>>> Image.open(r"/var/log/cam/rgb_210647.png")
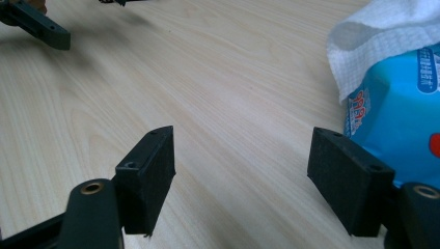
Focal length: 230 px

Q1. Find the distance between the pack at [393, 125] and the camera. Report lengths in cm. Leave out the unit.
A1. 9.6

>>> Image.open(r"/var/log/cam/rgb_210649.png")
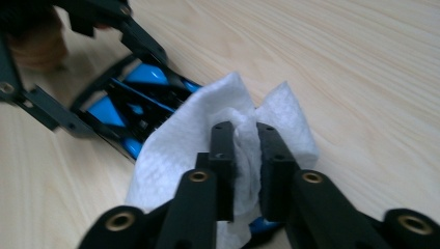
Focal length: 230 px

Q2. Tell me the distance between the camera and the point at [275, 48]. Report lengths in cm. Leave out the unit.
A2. 19.6

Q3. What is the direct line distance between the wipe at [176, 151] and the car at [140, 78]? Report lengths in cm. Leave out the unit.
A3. 8.6

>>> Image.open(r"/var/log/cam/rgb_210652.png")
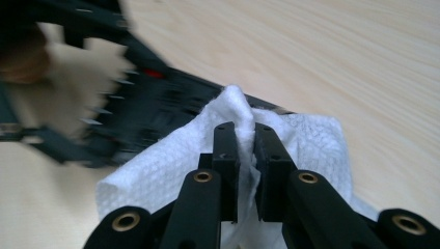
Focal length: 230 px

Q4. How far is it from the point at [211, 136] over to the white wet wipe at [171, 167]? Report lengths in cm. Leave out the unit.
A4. 2.1

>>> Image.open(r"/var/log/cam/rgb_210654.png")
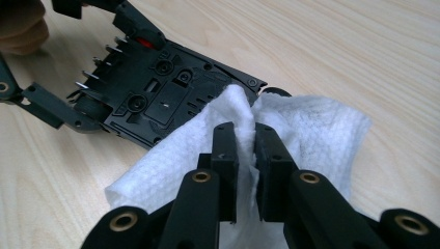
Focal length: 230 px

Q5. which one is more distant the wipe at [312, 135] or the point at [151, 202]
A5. wipe at [312, 135]

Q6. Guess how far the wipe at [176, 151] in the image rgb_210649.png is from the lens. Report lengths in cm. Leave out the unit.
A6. 9.1

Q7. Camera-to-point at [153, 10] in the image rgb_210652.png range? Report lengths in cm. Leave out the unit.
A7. 27.2

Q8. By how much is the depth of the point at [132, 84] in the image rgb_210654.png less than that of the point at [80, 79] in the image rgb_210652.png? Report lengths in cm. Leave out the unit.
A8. 7.2

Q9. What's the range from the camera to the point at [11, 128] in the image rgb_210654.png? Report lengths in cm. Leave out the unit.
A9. 16.6

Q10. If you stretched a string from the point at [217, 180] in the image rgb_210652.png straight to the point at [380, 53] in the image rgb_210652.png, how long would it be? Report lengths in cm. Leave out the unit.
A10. 21.7

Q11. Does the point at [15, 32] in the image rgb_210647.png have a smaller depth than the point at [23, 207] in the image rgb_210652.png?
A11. no

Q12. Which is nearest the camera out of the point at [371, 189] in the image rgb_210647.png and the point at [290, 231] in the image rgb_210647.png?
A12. point at [371, 189] in the image rgb_210647.png

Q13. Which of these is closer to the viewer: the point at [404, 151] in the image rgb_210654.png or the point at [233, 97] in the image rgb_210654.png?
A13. point at [233, 97] in the image rgb_210654.png

